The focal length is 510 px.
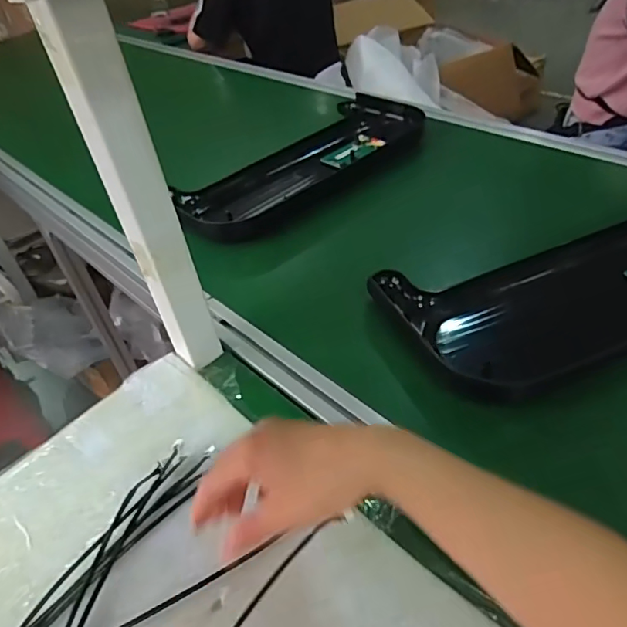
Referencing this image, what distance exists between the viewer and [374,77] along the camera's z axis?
167.0cm

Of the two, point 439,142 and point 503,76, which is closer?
point 439,142

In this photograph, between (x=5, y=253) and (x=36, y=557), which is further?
(x=5, y=253)

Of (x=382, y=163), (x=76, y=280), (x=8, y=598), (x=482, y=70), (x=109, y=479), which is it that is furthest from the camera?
(x=482, y=70)

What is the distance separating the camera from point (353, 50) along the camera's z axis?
1.705 meters

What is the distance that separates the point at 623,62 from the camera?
3.322 ft

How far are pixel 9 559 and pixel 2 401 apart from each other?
1.303 m

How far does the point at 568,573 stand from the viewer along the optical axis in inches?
11.30

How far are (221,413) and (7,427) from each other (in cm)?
132.5

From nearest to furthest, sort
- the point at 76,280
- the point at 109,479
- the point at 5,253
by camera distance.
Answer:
the point at 109,479 < the point at 76,280 < the point at 5,253

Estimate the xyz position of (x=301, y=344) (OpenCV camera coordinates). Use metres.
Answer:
(-0.019, 0.050, 0.821)

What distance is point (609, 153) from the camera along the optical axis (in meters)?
0.815

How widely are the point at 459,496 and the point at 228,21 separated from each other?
179.8cm

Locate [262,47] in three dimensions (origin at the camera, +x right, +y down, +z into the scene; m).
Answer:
(-0.173, -0.910, 1.757)

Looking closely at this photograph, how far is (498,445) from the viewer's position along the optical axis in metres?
0.655

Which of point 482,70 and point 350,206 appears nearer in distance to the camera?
point 350,206

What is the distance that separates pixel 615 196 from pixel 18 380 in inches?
72.39

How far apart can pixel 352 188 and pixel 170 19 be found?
148.8 centimetres

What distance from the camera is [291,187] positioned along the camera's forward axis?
0.844 metres

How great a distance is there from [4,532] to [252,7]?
173.4 cm

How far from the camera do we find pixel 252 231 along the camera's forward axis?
2.555ft

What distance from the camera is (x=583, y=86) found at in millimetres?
1130

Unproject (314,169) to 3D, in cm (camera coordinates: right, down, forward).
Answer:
(0.2, -24.7, 87.9)
